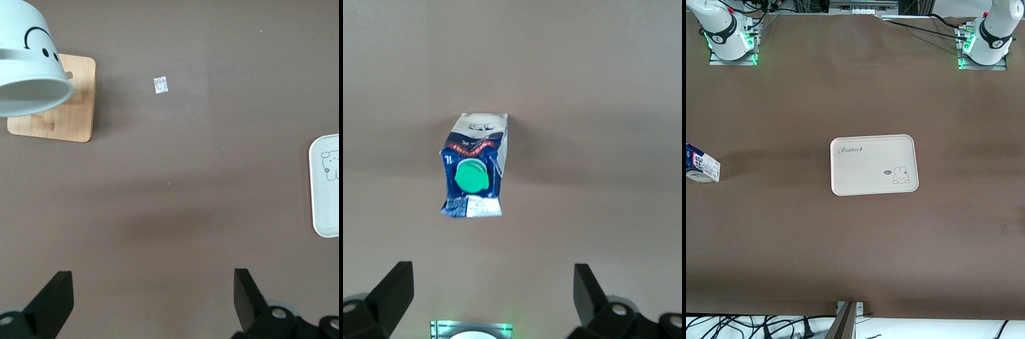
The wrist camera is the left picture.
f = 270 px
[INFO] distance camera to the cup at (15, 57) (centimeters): 23.6
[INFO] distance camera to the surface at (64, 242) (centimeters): 58.0
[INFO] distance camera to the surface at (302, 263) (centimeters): 59.5
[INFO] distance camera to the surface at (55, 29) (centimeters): 51.9
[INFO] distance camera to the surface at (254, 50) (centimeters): 52.9
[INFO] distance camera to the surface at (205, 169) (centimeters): 56.2
